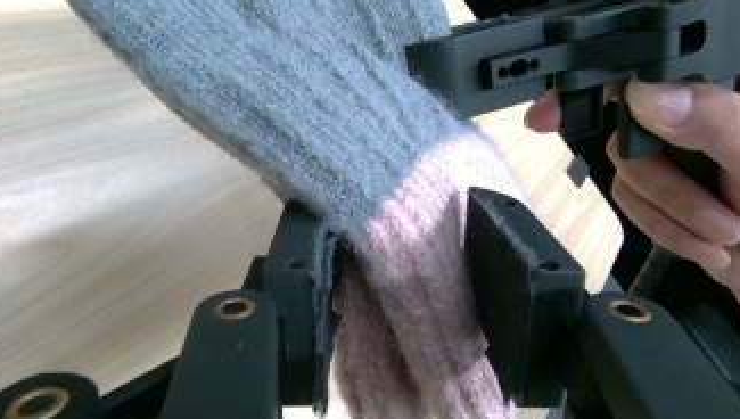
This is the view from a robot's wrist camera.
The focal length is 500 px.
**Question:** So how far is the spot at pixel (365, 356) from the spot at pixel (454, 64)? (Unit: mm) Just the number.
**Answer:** 83

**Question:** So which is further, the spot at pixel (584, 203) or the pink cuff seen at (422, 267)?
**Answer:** spot at pixel (584, 203)

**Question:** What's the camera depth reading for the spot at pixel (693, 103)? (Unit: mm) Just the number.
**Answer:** 146

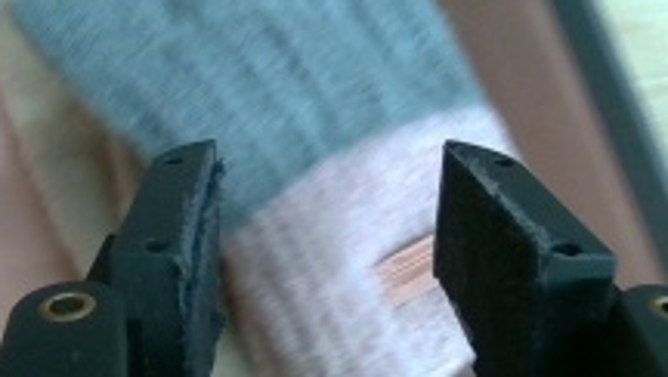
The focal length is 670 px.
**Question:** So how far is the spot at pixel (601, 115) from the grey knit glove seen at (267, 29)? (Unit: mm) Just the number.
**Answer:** 97

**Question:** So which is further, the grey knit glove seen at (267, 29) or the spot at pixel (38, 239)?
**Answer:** spot at pixel (38, 239)

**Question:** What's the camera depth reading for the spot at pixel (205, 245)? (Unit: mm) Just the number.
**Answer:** 82

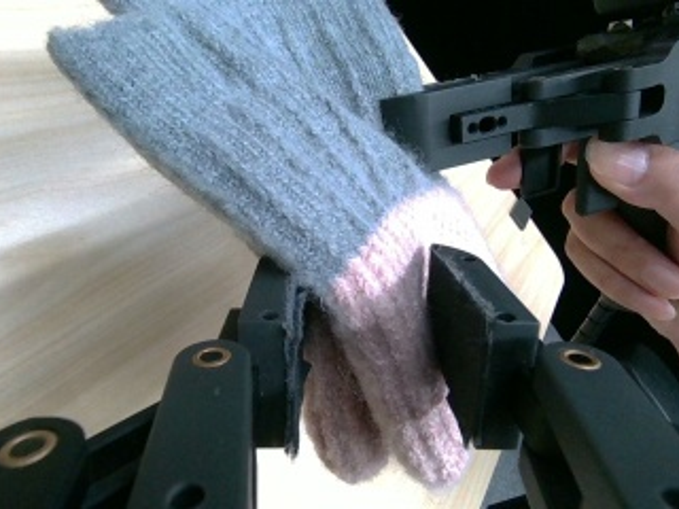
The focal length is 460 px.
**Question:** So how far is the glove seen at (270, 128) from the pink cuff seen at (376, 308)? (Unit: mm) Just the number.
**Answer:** 41

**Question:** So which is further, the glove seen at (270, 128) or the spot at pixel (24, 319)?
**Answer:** spot at pixel (24, 319)

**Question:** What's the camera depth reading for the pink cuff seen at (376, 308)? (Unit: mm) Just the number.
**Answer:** 91

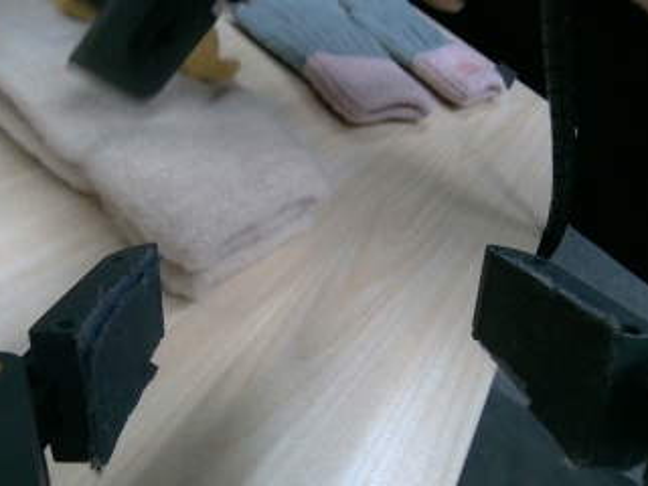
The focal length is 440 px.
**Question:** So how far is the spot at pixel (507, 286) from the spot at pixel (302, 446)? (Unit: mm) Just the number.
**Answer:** 83

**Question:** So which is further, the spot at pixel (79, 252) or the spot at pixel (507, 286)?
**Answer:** spot at pixel (79, 252)

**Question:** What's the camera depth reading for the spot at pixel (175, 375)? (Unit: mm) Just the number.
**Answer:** 132

